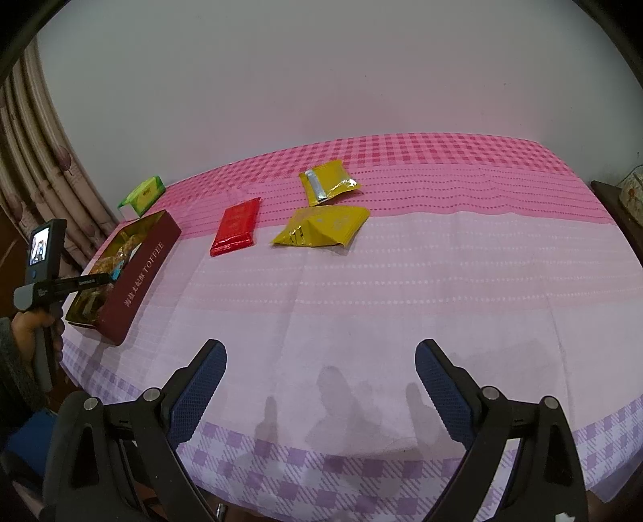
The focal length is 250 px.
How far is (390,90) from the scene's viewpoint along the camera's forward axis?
0.376 m

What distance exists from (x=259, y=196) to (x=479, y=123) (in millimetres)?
475

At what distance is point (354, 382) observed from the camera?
16.2 cm

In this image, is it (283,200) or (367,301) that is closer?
(367,301)

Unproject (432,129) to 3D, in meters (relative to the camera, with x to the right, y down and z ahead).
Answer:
(0.233, -0.298, 0.417)

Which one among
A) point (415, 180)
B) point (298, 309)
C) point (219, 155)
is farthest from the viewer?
point (219, 155)

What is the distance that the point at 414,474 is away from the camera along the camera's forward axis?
107 millimetres

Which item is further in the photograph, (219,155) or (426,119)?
(219,155)

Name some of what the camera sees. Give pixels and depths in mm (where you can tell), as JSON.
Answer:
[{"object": "pink checked tablecloth", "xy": [402, 281], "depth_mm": 208}, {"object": "red packet", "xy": [237, 227], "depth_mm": 312}, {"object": "dark side table", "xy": [619, 208]}, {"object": "maroon tin", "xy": [136, 277], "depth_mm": 285}]

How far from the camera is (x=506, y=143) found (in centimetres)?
34.4

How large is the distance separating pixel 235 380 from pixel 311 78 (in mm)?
524

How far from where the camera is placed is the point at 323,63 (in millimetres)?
356

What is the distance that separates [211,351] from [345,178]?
0.289 metres

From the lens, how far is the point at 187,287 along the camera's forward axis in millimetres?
279

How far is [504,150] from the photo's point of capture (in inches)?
12.88

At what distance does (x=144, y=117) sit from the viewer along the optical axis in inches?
18.30

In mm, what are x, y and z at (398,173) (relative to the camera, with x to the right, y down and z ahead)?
(114, -145, 330)

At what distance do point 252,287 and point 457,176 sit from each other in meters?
0.311
